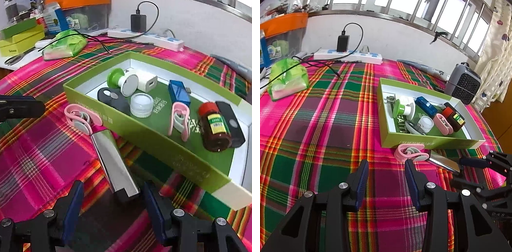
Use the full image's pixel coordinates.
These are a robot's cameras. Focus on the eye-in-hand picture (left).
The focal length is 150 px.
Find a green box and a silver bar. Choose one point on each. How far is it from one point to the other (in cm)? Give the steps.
Green box: pixel (164, 151), depth ≈ 12.5 cm
Silver bar: pixel (113, 163), depth ≈ 12.7 cm
Difference across the image ≈ 4.6 cm
Depth difference = 12.7 - 12.5 = 0.2 cm
Total distance = √(difference across the image² + depth difference²) = √(4.6² + 0.2²) = 4.6 cm
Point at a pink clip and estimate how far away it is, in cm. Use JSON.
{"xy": [81, 119], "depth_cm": 15.3}
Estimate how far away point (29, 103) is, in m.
0.13
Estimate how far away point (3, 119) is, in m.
0.10
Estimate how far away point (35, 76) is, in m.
0.27
